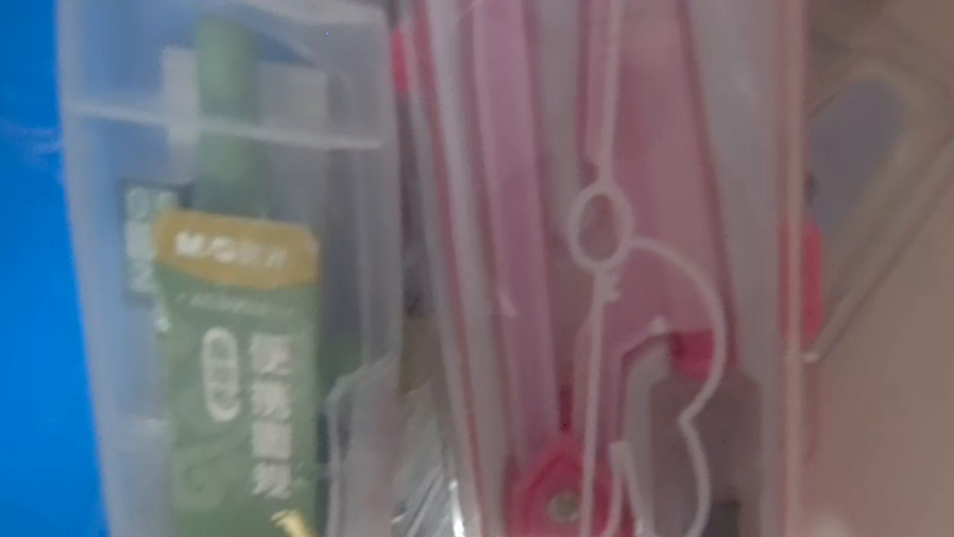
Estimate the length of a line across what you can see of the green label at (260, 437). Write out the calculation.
Actual size ~ 2.3 cm
Endpoints: (169, 438), (315, 437)
Size in the image = sqrt((315 - 169)**2 + (438 - 437)**2) = 146 px
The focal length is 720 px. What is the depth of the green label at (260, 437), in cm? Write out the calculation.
Distance from the camera = focal length * actual size / size in the image = 720 * 2.3 / 146 = 11.3 cm
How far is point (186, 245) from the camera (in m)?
0.104
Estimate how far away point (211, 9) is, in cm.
9.9
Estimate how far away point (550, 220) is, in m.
0.107
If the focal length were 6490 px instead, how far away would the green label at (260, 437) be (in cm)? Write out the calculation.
Distance from the camera = focal length * actual size / size in the image = 6490 * 2.3 / 146 = 102.2 cm
